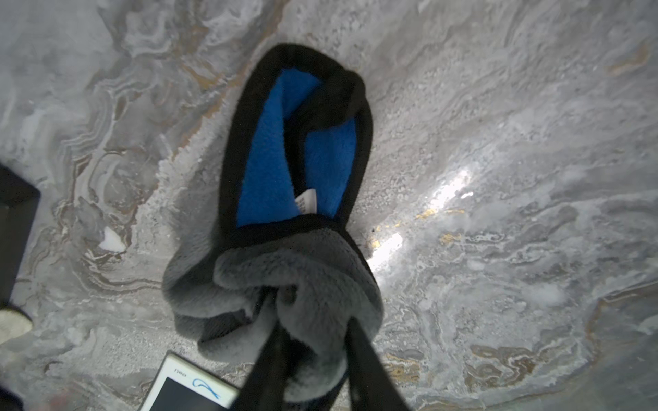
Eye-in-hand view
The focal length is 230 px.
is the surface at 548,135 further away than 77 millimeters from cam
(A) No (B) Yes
(B)
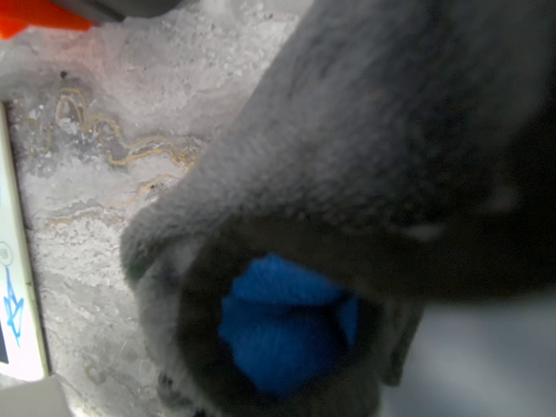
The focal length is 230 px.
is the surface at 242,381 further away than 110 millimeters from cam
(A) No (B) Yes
(A)
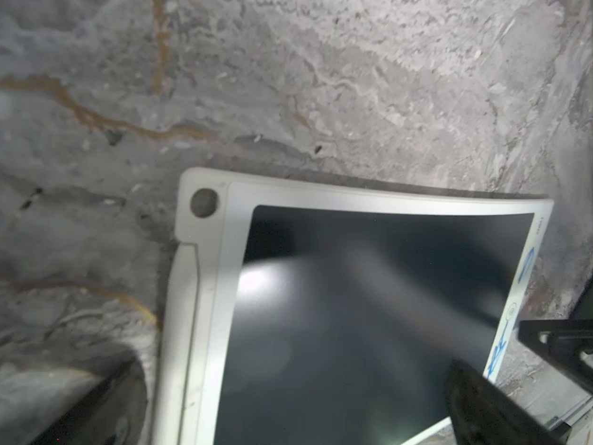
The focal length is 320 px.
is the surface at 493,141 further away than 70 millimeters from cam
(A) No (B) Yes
(B)
